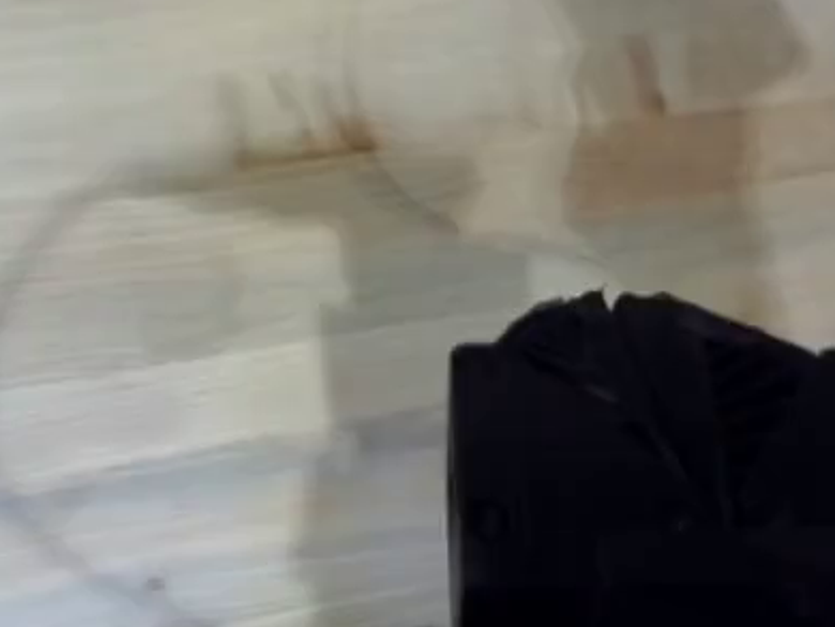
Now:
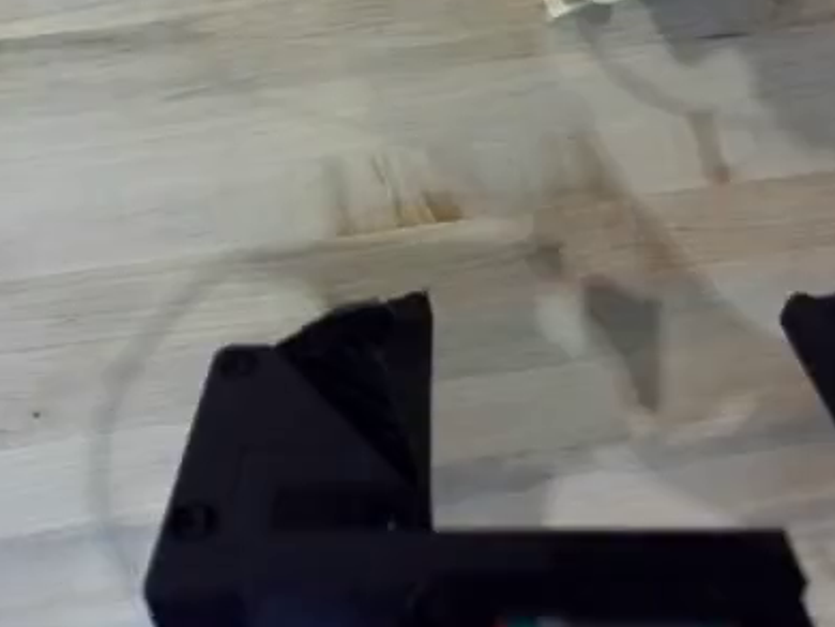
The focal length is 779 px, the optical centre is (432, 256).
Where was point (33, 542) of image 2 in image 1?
out of view
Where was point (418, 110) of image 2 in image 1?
[329, 23]
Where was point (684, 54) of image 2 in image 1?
out of view
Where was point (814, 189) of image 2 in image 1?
[748, 122]
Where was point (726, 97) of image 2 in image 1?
[664, 20]
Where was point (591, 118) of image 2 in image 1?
[522, 39]
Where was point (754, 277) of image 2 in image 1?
[685, 214]
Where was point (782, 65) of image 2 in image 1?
out of view
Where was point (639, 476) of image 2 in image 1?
hidden
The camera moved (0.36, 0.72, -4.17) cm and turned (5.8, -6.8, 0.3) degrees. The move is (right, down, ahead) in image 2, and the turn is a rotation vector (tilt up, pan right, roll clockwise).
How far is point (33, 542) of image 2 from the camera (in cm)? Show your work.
Match in image 1: out of view, so can't triangulate
Depth by eye: about 42.5 cm
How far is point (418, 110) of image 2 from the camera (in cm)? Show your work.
Match in image 1: (329, 23)
Lens distortion: small
Without the rotation = (329, 23) rotated by (-5.8, 6.8, -0.3) degrees = (423, 109)
Shift in x = 423 - 418 = 5 px, too small to triangulate
Depth by eye: about 45.9 cm
